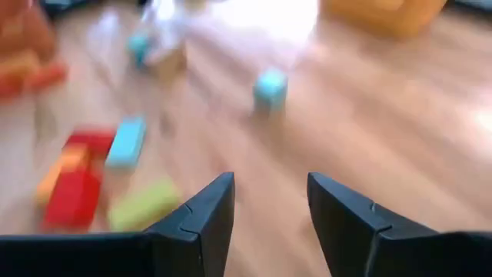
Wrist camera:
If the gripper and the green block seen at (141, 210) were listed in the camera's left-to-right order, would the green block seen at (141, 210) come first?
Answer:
yes
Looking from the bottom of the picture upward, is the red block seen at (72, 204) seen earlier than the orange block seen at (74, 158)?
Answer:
yes
